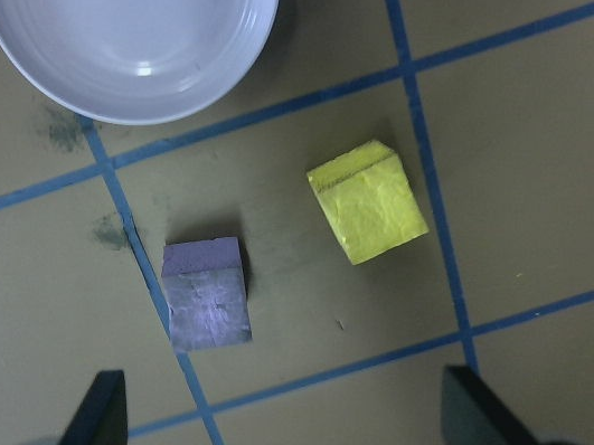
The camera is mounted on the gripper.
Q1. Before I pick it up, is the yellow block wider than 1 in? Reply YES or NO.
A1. YES.

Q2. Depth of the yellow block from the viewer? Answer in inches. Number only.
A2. 13.8

